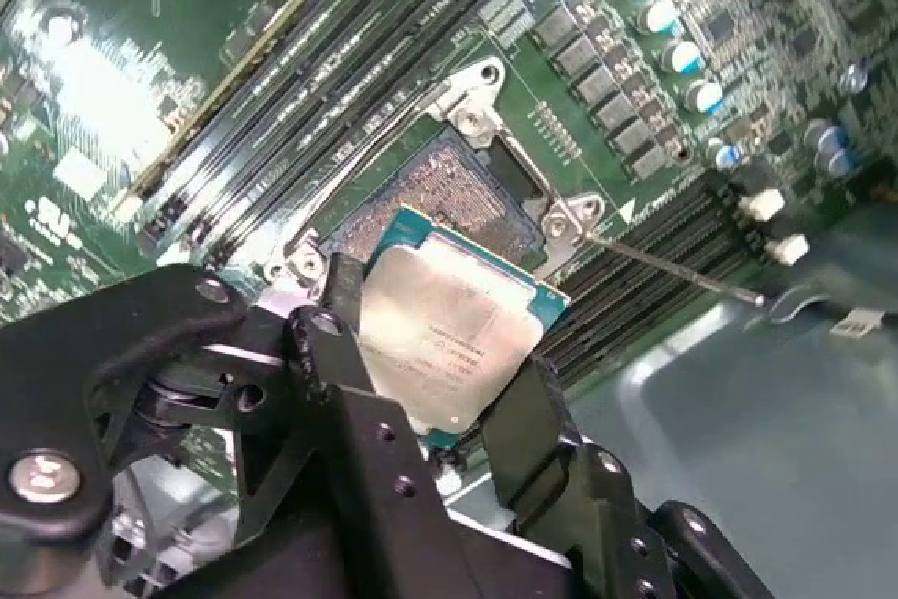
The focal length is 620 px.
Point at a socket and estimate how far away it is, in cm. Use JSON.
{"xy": [471, 181], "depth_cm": 20.2}
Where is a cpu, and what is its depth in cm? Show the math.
Pixel: (456, 329)
Edges: (362, 286), (513, 376)
Span in pixels = sqrt((513 - 362)**2 + (376 - 286)**2) = 176 px
Physical span ~ 4.2 cm
Depth = focal length * physical span / span in pixels = 620 * 4.2 / 176 = 14.8 cm
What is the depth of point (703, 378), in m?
0.22
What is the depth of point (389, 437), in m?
0.09
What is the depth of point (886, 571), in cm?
14.1
